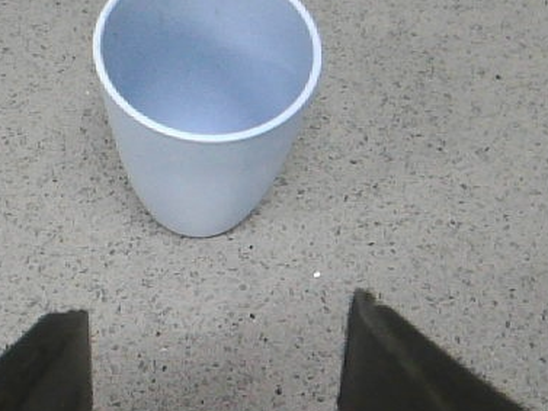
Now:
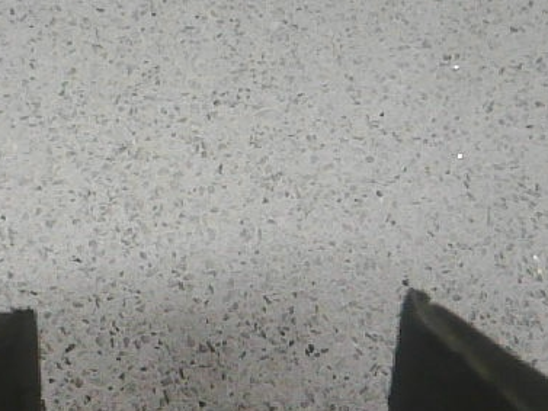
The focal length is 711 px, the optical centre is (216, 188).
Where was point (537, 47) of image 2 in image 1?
[373, 175]
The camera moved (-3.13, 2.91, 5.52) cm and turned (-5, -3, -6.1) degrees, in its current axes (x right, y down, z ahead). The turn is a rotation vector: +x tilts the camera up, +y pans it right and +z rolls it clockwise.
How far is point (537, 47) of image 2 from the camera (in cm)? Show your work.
Match in image 1: (373, 175)
Lens distortion: small
Corrected for the turn = (373, 175) rotated by (5, 3, 6.1) degrees = (417, 131)
Disparity in x = 417 - 537 = -120 px
Pixels from centre = 417 - 216 = 201 px
Depth = (focal length · move right - pixels from centre · move ahead) / disparity = (711 · (-3.13) - 201 · 5.52) / (-120) = (-2225.43 - 1109.52) / (-120) = -3334.95 / (-120) = 27.8 cm
